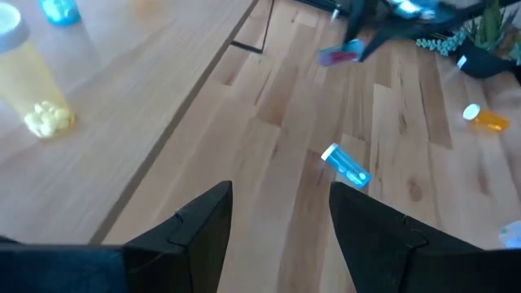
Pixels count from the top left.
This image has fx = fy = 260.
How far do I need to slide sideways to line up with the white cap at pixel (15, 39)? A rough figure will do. 11 centimeters left.
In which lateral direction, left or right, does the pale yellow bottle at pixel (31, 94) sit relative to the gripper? Left.
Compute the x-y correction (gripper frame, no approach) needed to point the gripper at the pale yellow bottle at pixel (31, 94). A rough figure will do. 12 centimeters left, then 4 centimeters up.
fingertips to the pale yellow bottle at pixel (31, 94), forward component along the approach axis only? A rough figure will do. 3 centimeters.
